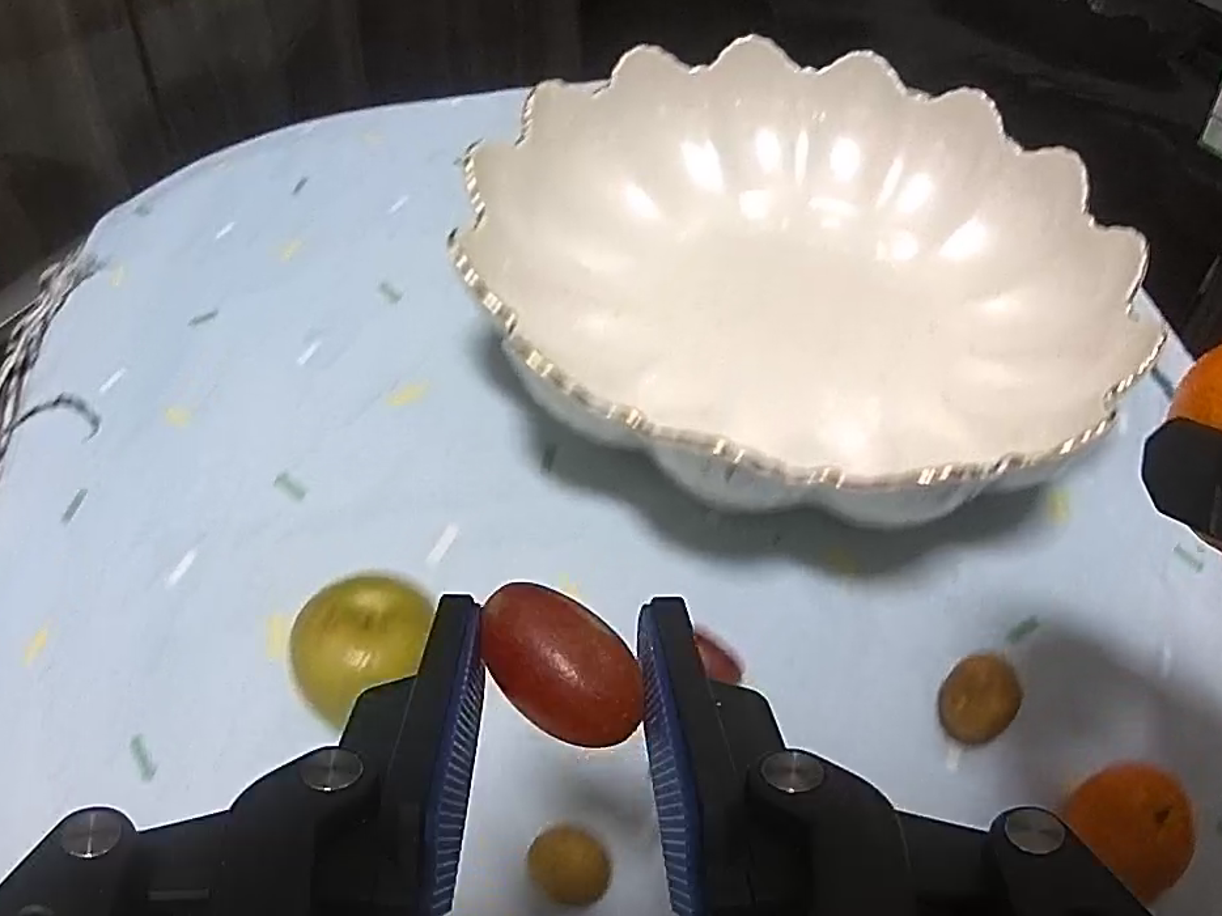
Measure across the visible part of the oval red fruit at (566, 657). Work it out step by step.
Physical size ≈ 1.8 cm
Endpoints: (520, 715), (598, 618)
Size in the image = √((598 − 520)² + (715 − 618)²) = 124 px
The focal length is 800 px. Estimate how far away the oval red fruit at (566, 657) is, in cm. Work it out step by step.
Distance from the camera = focal length × physical size ÷ size in the image = 800 × 1.8 ÷ 124 = 11.6 cm
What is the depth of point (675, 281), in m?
0.353
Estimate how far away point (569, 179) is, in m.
0.355
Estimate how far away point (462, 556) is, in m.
0.268
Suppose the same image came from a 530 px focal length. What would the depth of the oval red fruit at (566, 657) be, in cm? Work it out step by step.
Distance from the camera = focal length × physical size ÷ size in the image = 530 × 1.8 ÷ 124 = 7.7 cm
